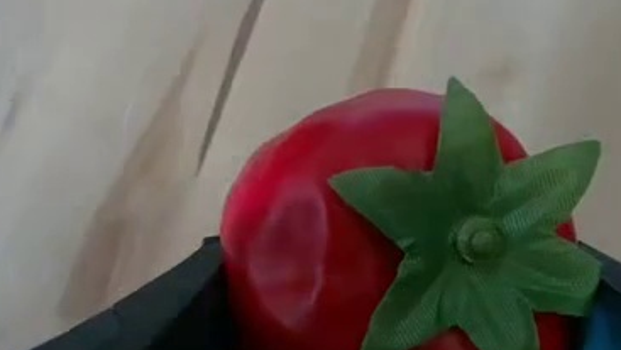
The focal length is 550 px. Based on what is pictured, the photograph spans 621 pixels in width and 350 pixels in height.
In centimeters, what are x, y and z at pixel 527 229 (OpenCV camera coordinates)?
(3.1, 0.8, 7.8)

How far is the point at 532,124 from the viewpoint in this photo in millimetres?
163

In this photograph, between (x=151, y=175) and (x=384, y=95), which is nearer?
(x=384, y=95)

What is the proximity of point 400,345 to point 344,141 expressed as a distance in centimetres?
3.0

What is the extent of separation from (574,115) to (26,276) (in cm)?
16.4

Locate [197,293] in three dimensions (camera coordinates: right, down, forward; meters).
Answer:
(-0.016, 0.017, 0.082)

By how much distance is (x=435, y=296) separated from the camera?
0.076 meters

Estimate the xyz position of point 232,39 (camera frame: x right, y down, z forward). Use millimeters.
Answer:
(-23, -41, 166)

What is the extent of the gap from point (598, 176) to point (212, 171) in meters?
0.115

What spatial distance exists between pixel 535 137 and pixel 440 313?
0.342ft

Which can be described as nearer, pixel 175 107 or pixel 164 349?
pixel 164 349

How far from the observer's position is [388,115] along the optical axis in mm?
84

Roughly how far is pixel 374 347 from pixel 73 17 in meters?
0.139

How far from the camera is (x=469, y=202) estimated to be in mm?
78

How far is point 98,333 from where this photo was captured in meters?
0.070

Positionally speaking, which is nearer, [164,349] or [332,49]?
[164,349]

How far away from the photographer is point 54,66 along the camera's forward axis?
163 millimetres

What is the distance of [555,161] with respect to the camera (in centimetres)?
7.9

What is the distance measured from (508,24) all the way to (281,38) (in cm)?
7.2

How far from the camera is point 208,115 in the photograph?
161mm

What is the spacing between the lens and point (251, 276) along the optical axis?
84mm
